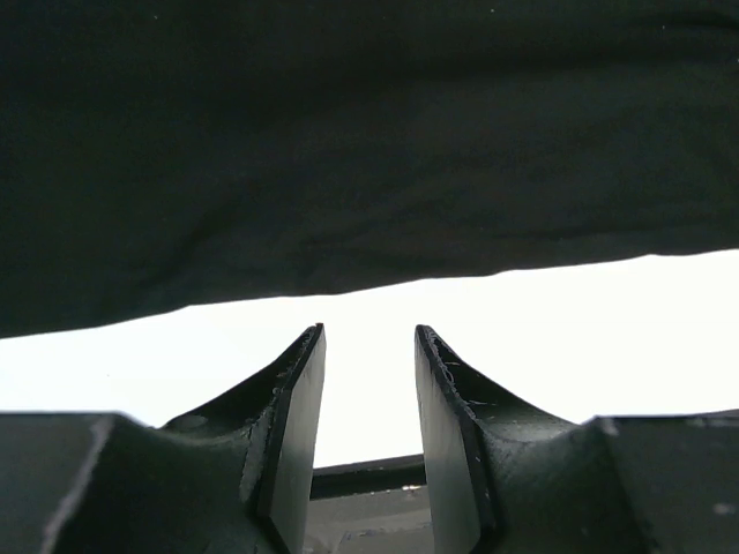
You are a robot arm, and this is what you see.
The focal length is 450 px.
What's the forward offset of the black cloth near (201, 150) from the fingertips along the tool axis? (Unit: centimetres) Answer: About 10.3 centimetres
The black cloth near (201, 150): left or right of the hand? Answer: Left
